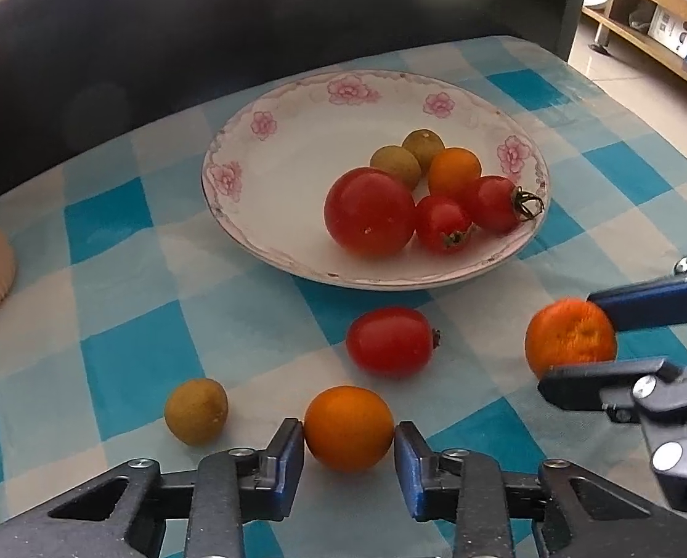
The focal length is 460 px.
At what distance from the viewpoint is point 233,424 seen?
181 millimetres

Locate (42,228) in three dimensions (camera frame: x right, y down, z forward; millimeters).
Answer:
(-196, -38, 255)

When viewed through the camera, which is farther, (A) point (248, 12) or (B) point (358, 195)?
(A) point (248, 12)

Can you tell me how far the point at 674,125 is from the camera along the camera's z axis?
92.2 centimetres

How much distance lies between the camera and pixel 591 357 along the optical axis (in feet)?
0.48

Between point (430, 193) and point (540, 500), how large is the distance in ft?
0.58

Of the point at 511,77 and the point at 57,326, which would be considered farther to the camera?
the point at 511,77

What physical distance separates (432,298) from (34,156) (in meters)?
0.29

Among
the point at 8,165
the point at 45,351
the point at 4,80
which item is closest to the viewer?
the point at 45,351

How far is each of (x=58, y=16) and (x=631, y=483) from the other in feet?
1.31

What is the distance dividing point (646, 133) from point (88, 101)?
43.6 centimetres

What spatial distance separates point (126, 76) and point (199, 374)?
0.716ft

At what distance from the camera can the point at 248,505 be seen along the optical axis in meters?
0.10

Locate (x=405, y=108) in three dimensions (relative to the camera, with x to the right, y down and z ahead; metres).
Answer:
(0.041, -0.116, 0.294)

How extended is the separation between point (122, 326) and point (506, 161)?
0.23 m

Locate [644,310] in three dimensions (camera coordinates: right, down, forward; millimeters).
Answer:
(112, 9, 146)

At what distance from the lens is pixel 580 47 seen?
116.7 centimetres

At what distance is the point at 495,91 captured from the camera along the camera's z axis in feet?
1.12

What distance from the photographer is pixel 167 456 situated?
0.17 meters

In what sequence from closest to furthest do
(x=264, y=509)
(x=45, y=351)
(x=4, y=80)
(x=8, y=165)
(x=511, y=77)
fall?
(x=264, y=509) → (x=45, y=351) → (x=4, y=80) → (x=8, y=165) → (x=511, y=77)

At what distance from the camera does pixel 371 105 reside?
296 mm

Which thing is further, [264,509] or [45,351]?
[45,351]

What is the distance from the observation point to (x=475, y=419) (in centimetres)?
18.2
